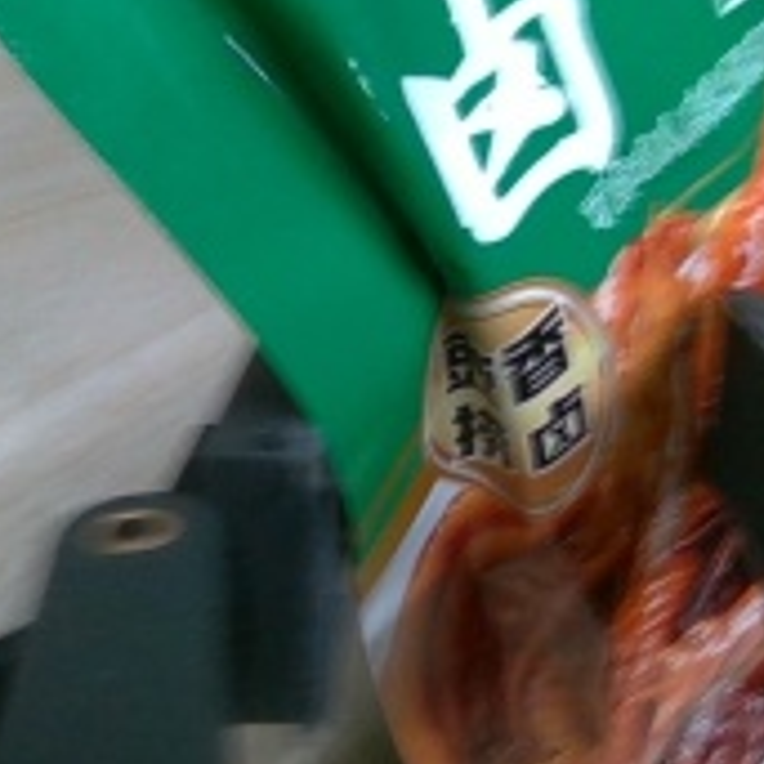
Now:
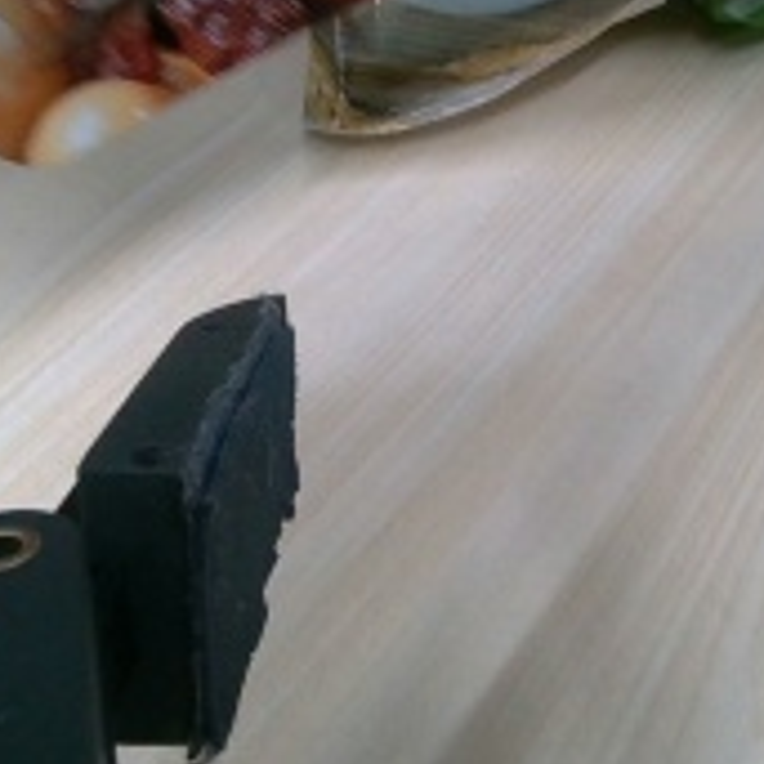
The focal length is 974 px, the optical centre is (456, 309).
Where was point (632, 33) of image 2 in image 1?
hidden
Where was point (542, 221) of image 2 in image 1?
hidden
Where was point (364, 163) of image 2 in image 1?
hidden
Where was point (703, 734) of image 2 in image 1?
out of view
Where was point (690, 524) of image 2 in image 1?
out of view
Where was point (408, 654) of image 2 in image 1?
out of view
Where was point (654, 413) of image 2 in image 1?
out of view
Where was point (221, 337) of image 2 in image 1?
on the gripper
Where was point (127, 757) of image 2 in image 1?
out of view
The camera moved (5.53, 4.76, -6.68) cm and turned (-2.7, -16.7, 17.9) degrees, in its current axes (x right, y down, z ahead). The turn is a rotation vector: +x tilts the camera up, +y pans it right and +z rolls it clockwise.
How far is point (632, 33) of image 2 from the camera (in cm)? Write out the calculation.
Match in image 1: hidden, so can't triangulate
Depth by eye ≈ 25.8 cm
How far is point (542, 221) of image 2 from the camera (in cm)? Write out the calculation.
Match in image 1: hidden, so can't triangulate
Depth by eye ≈ 21.6 cm
